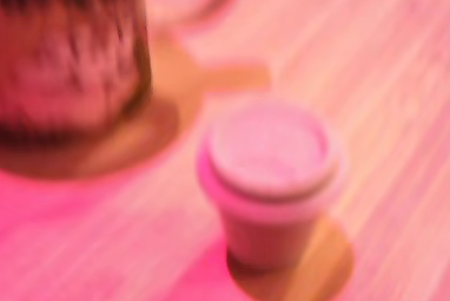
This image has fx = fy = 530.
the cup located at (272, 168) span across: 3.2 cm
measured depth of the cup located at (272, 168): 12.1 cm
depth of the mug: 13.7 cm
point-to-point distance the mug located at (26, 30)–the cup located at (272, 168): 7.5 cm
